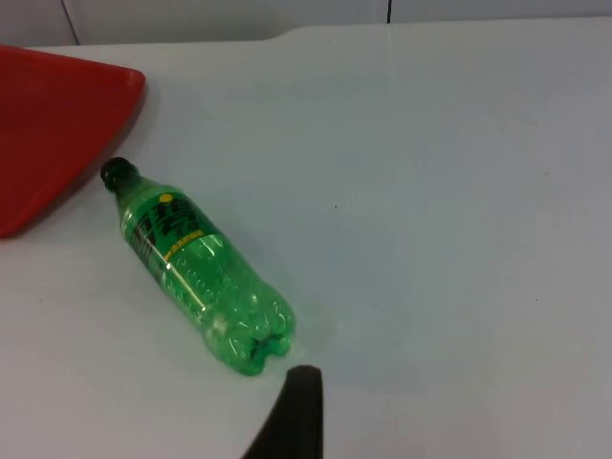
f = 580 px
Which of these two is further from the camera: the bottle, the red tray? That's the red tray.
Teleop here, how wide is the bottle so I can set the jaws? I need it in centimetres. Around 6.2cm across.
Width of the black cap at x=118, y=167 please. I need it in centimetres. That'd be about 2.7cm.
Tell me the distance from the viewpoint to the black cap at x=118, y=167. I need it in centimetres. It's about 52.1cm away.
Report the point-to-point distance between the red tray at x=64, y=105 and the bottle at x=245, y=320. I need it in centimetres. Around 37.5cm, point to point.
